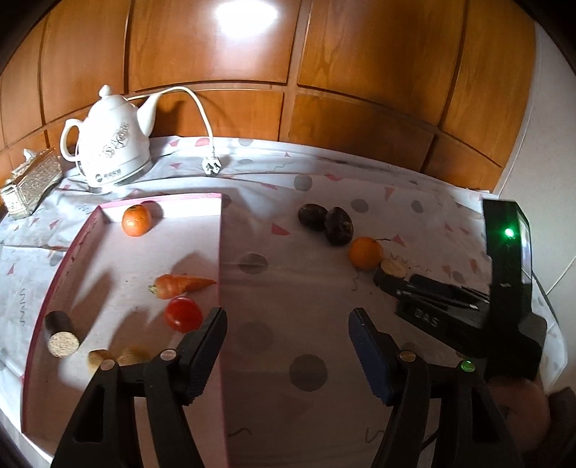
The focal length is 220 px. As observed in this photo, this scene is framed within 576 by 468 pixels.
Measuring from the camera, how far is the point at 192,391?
60 millimetres

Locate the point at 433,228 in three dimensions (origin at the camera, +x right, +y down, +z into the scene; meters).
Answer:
(0.274, -0.015, 0.357)

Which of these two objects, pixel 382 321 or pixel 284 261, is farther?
pixel 284 261

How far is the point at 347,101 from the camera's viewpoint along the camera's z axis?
41.4 centimetres

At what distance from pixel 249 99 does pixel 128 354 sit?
470mm

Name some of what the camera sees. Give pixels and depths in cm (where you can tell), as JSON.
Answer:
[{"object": "dark-skinned cut cylinder", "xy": [61, 334]}, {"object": "white kettle", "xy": [111, 150], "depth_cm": 27.0}, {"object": "carrot", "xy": [180, 285], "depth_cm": 17.3}, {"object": "pink-rimmed tray", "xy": [220, 248], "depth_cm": 23.3}, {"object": "tomato", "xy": [182, 314], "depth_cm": 14.5}, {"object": "silver tissue box", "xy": [29, 185]}]

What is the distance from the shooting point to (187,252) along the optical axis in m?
0.220

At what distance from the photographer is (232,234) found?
0.254m

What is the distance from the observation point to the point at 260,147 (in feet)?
1.445

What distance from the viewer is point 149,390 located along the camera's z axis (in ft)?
0.164

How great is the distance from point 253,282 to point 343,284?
93 mm

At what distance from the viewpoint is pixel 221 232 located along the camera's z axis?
9.93 inches

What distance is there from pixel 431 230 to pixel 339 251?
0.725 feet

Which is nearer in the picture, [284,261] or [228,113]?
[284,261]

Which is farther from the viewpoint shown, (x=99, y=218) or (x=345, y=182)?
(x=345, y=182)

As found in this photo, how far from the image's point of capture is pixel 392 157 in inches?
19.56

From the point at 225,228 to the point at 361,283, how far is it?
0.168m

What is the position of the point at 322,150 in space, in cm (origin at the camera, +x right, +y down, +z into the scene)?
(7.5, -18.4, 46.4)
